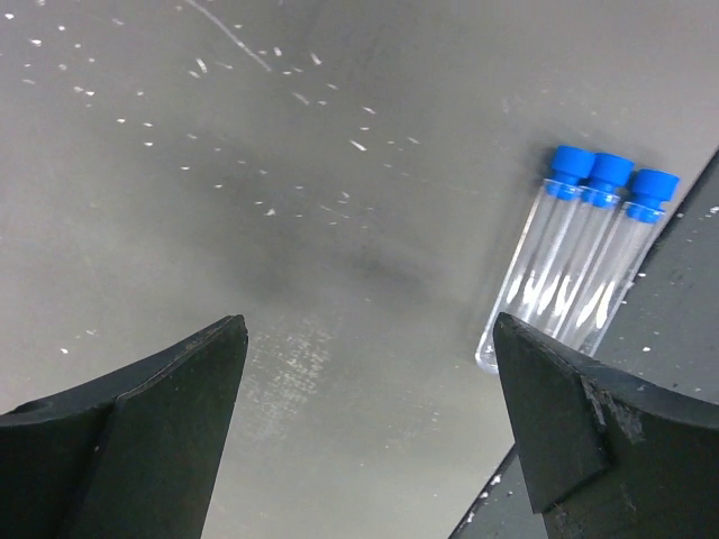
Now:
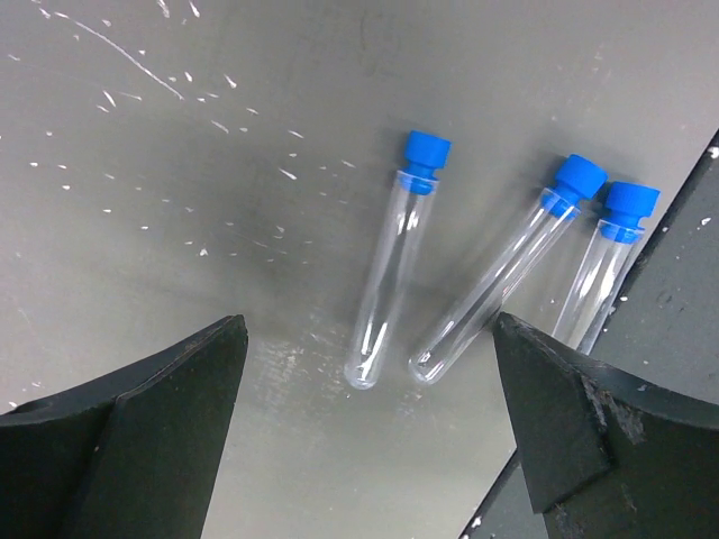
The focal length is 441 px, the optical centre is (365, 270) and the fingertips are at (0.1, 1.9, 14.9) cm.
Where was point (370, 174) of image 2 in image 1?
[433, 151]
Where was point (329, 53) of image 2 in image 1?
[407, 41]
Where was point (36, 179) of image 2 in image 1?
[121, 134]
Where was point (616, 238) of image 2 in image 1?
[640, 218]
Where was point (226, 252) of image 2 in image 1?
[293, 214]
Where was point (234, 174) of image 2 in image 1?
[308, 142]
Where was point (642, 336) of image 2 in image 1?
[654, 309]
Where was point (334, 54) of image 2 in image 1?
[411, 42]
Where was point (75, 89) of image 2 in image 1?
[171, 54]
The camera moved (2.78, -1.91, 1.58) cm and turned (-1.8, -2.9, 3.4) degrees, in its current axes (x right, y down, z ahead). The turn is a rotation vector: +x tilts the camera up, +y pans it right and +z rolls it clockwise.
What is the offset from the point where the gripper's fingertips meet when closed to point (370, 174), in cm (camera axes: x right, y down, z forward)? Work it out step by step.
In image 1: (433, 151)
Lens distortion: small
Corrected for the turn = (433, 151) rotated by (1.8, 2.9, -3.4) degrees = (449, 130)
Shift in x = 449 - 370 = 79 px
Pixels from centre = 449 - 365 = 84 px
Depth = (focal length · move right - pixels from centre · move ahead) / shift = (441 · 2.78 - 84 · 1.58) / 79 = (1225.98 - 132.72) / 79 = 1093.26 / 79 = 13.8 cm
Right of the camera = (x - centre x) · depth / focal length = (370 - 365) · 13.8 / 441 = 0.2 cm
Down from the camera = (y - centre y) · depth / focal length = (174 - 270) · 13.8 / 441 = -3.0 cm
Offset = (right, down, depth) - fingertips = (0.2, -3.0, 13.8) - (0.1, 1.9, 14.9) = (0.1, -4.9, -1.1) cm
Between the fingers? no
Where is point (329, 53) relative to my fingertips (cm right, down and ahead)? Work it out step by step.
In image 1: (407, 41)
Lens distortion: small
Corrected for the turn = (407, 41) rotated by (1.8, 2.9, -3.4) degrees = (416, 19)
Shift in x = 416 - 329 = 87 px
Pixels from centre = 416 - 365 = 51 px
Depth = (focal length · move right - pixels from centre · move ahead) / shift = (441 · 2.78 - 51 · 1.58) / 87 = (1225.98 - 80.58) / 87 = 1145.4 / 87 = 13.2 cm
Right of the camera = (x - centre x) · depth / focal length = (329 - 365) · 13.2 / 441 = -1.1 cm
Down from the camera = (y - centre y) · depth / focal length = (53 - 270) · 13.2 / 441 = -6.5 cm
Offset = (right, down, depth) - fingertips = (-1.1, -6.5, 13.2) - (0.1, 1.9, 14.9) = (-1.2, -8.4, -1.7) cm
Between the fingers? no
